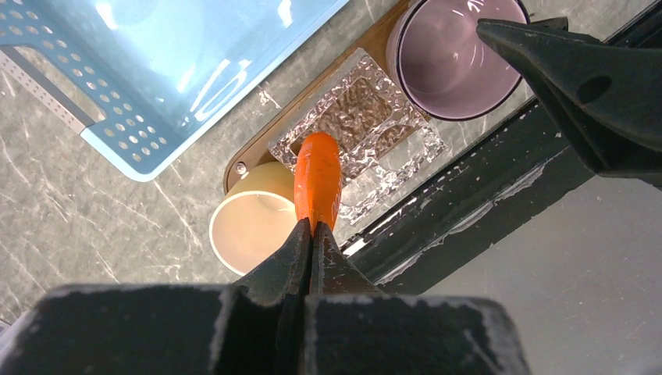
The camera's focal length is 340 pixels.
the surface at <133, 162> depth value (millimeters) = 294
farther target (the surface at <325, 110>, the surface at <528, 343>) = surface at <528, 343>
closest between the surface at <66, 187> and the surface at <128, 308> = surface at <128, 308>
